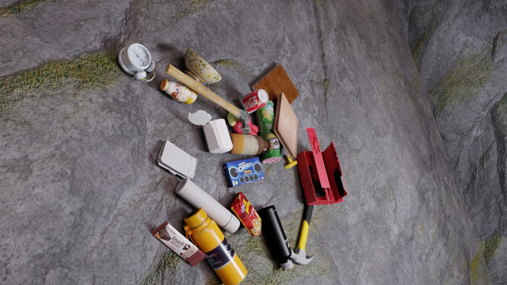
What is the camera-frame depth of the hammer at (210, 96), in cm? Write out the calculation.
Edge pixels: (166, 65), (250, 131)
Actual span across the line of sight: about 33.1 cm
Span in pixels = sqrt((250 - 166)^2 + (131 - 65)^2) = 107 px
Focal length: about 360 px
Depth = focal length * actual span / span in pixels = 360 * 33.1 / 107 = 111.4 cm
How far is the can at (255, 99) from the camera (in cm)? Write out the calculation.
Edge pixels: (244, 106), (267, 93)
Actual span across the line of sight: about 9.3 cm
Span in pixels = sqrt((267 - 244)^2 + (106 - 93)^2) = 26 px
Depth = focal length * actual span / span in pixels = 360 * 9.3 / 26 = 128.8 cm
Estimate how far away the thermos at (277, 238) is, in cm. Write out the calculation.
Edge pixels: (264, 208), (287, 270)
Actual span across the line of sight: about 22.1 cm
Span in pixels = sqrt((287 - 264)^2 + (270 - 208)^2) = 66 px
Depth = focal length * actual span / span in pixels = 360 * 22.1 / 66 = 120.5 cm
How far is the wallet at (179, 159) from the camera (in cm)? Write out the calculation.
Edge pixels: (160, 150), (194, 172)
Actual span across the line of sight: about 11.8 cm
Span in pixels = sqrt((194 - 160)^2 + (172 - 150)^2) = 40 px
Depth = focal length * actual span / span in pixels = 360 * 11.8 / 40 = 106.2 cm
